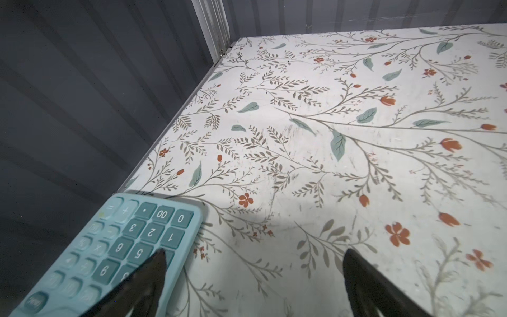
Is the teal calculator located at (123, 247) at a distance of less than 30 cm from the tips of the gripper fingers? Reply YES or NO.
YES
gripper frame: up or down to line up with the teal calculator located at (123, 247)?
down
